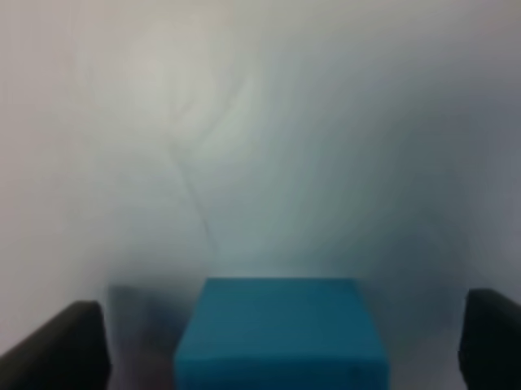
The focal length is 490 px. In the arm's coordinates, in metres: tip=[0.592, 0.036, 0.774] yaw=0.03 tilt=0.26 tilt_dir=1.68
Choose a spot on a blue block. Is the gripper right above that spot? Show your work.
Blue block: pixel (281, 332)
Spot straight below the gripper: (272, 318)
Gap right in the image ≈ 0.001 m
Gap up in the image ≈ 0.004 m
Image right, in the arm's axes = (cos(yaw), sin(yaw)) = (cos(0.03), sin(0.03)) = (1.000, 0.030)
Image up, in the arm's axes = (-sin(yaw), cos(yaw)) = (-0.030, 1.000)
Move = gap right · image right + gap up · image up = 0.001 · (1.000, 0.030) + 0.004 · (-0.030, 1.000) = (0.001, 0.004) m
Target = tip + move = (0.592, 0.036) + (0.001, 0.004) = (0.593, 0.040) m
Length of the move = √(0.001² + 0.004²) = 0.004 m
Lined up (within 0.02 m)? 0.004 < 0.02, so yes
